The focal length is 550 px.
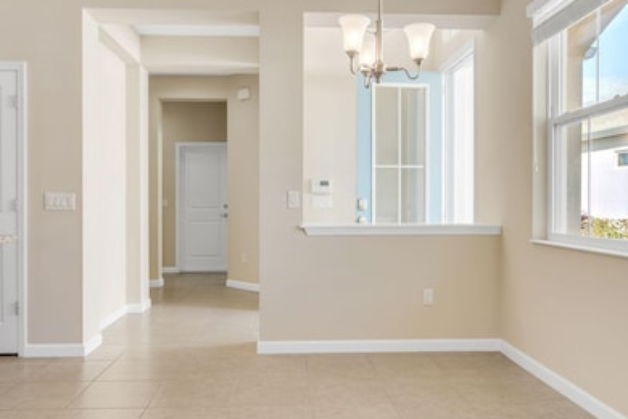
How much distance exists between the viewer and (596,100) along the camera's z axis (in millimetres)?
2928

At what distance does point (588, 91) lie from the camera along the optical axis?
9.86 ft

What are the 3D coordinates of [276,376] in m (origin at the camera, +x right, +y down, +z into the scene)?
(-0.24, 1.05, 3.44)

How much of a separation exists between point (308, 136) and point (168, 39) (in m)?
1.77

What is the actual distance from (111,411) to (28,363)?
125cm

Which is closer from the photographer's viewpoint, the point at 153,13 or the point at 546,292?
the point at 546,292

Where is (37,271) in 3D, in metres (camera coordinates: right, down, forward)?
(-1.95, 0.44, 3.89)

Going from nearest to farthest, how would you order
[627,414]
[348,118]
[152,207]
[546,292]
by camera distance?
[627,414] < [546,292] < [348,118] < [152,207]

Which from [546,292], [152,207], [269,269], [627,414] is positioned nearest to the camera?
[627,414]

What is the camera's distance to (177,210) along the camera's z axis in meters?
8.24

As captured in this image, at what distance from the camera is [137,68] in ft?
17.8

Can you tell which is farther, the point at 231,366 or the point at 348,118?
the point at 348,118

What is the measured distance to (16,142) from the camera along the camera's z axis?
12.6 feet

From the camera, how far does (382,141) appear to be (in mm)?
5335

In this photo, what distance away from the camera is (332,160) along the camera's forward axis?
532cm

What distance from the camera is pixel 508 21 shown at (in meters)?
3.85

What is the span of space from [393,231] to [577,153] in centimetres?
134

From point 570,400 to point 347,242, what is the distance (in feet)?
5.66

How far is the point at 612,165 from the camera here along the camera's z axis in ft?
9.14

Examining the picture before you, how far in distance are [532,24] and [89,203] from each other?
3323 millimetres

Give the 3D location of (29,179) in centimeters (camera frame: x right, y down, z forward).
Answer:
(-200, -21, 387)

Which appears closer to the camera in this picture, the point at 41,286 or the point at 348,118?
the point at 41,286

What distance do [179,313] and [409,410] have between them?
3.09 meters
